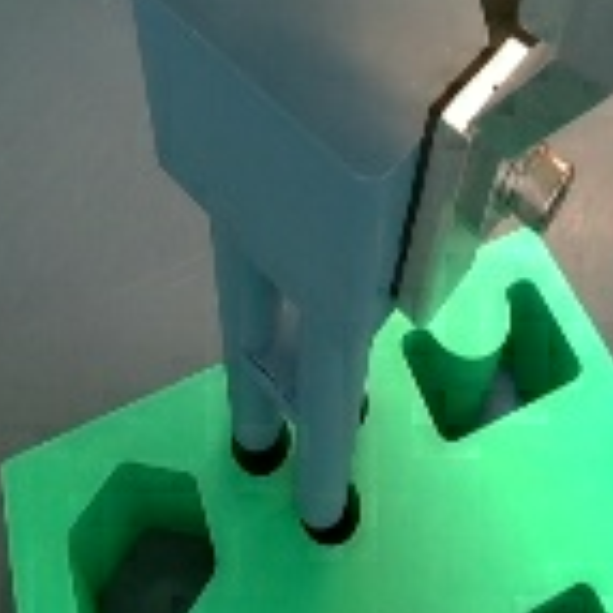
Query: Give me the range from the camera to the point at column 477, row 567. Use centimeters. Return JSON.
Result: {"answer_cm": 23.3}
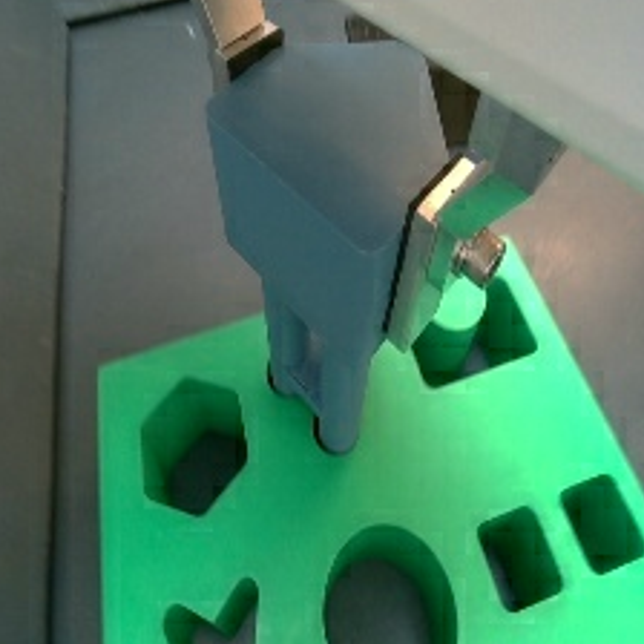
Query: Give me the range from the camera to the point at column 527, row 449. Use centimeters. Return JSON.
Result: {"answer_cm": 20.9}
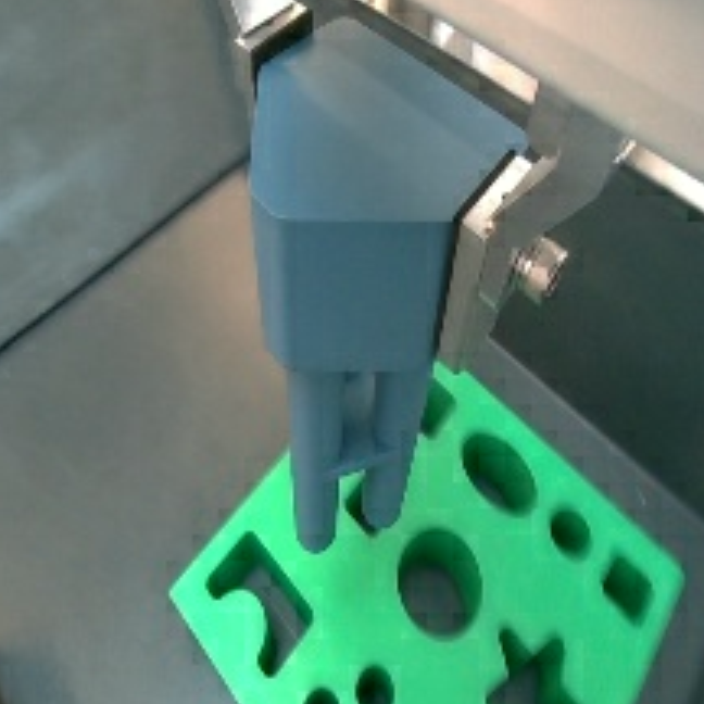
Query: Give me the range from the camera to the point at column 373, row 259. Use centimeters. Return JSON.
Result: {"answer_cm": 11.5}
